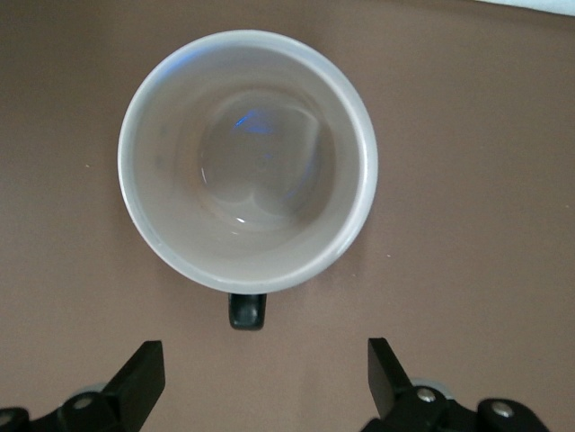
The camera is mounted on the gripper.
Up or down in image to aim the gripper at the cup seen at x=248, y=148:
Up.
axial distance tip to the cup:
5.7 cm.
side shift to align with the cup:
Left by 1.3 cm.
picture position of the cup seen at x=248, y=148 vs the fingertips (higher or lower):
Higher.
